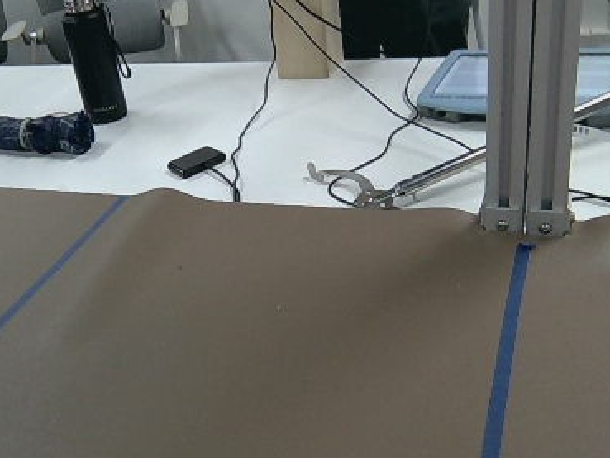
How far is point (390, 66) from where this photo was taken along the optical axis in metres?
1.31

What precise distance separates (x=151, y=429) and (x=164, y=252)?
0.22 m

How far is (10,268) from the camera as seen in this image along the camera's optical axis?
2.273ft

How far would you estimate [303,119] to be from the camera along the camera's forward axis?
1.17 metres

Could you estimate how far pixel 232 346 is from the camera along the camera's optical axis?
0.56 m

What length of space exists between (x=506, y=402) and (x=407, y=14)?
1108 millimetres

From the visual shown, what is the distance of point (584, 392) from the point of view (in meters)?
0.49

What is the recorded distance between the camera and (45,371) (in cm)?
56.1

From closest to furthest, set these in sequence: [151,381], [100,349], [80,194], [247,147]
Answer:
1. [151,381]
2. [100,349]
3. [80,194]
4. [247,147]

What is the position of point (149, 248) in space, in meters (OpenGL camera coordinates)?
(-0.143, -0.018, -0.694)

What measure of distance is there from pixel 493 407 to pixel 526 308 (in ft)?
0.34

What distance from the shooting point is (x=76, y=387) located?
1.776 ft

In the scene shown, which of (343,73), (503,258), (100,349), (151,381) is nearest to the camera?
(151,381)

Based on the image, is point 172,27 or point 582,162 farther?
point 172,27

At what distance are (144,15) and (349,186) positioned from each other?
1.73 metres

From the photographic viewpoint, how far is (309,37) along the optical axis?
127.7cm

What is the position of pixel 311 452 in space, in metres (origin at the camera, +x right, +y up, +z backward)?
(0.004, -0.136, -0.470)

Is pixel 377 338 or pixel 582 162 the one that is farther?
pixel 582 162

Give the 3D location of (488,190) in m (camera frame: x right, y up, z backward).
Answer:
(0.147, 0.031, -0.632)

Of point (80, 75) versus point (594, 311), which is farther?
point (80, 75)

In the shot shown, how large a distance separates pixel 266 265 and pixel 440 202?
321mm

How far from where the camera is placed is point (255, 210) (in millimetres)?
734

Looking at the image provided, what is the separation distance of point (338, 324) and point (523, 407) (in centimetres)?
14.4
